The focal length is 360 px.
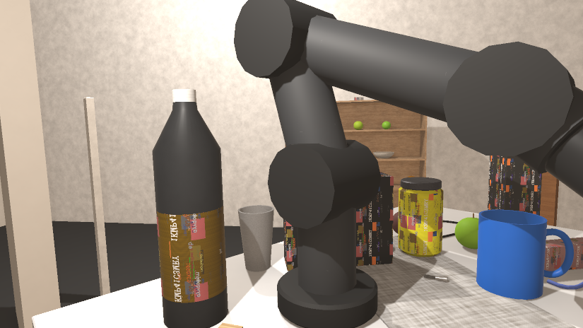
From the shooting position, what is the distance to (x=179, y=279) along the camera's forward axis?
0.454 meters

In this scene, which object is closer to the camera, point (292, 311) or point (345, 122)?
point (292, 311)

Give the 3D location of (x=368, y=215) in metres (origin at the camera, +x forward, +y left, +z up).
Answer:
(0.643, -0.139, -0.094)

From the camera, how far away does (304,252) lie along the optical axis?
1.574ft

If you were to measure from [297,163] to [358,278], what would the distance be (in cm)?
20.3

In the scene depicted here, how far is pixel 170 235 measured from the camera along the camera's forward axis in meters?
0.449

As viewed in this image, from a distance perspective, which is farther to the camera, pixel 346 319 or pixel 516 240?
pixel 516 240

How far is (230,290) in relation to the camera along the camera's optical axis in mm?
575

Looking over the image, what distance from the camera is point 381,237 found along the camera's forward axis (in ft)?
2.134

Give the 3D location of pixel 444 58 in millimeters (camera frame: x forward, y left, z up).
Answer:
(385, -166, 114)

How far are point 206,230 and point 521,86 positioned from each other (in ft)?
1.245

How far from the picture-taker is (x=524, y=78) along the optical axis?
1.080ft

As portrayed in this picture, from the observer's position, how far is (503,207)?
68.5 centimetres

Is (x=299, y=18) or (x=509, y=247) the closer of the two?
(x=299, y=18)

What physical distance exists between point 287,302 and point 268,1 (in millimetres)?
390

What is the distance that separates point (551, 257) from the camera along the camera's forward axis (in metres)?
0.611

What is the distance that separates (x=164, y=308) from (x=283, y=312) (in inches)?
6.25
